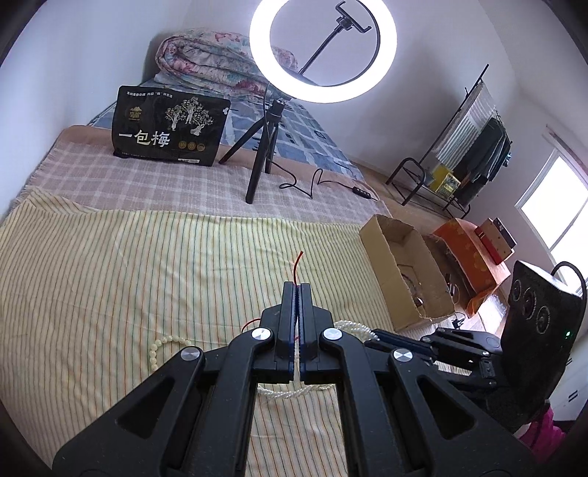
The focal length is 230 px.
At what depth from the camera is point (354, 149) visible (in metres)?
1.965

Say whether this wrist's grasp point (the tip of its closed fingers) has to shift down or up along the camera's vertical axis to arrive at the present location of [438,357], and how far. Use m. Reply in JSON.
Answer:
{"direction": "down", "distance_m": 0.068}

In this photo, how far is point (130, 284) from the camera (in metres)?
0.214

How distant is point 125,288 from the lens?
208 mm

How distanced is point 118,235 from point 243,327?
0.213 meters

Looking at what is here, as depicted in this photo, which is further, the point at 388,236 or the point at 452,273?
the point at 452,273

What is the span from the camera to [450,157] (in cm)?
174.5

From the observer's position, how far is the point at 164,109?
0.329m

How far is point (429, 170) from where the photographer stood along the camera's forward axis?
198.3 cm

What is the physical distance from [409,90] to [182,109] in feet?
6.587

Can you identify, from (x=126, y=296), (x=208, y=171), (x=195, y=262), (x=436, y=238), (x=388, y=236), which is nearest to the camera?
(x=126, y=296)

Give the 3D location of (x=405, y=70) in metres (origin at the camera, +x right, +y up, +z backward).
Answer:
(0.935, 1.362, -1.390)

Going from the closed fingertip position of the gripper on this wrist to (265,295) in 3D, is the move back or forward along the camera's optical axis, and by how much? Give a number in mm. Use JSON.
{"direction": "forward", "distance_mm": 170}

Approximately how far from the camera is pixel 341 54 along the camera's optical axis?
1.259 metres

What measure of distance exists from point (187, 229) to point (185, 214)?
31 mm

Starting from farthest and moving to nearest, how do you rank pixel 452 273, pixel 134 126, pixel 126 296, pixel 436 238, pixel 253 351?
pixel 436 238
pixel 452 273
pixel 134 126
pixel 126 296
pixel 253 351

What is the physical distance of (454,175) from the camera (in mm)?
2081

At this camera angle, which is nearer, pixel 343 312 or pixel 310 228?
pixel 343 312

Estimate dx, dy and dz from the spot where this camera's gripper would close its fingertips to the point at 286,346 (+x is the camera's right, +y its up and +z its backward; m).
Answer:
(-0.003, -0.006, 0.057)

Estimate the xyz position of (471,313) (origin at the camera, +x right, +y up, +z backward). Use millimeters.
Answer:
(1289, -604, -1199)

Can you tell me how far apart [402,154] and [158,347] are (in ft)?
8.159

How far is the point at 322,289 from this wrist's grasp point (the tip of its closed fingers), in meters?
0.236

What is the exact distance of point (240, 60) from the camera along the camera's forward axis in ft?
2.657

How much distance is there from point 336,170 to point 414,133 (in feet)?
5.683

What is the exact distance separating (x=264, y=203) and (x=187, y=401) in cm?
41.8

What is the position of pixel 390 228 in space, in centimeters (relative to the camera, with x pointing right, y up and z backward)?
(23.5, 0.9, -52.9)

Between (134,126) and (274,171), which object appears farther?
(274,171)
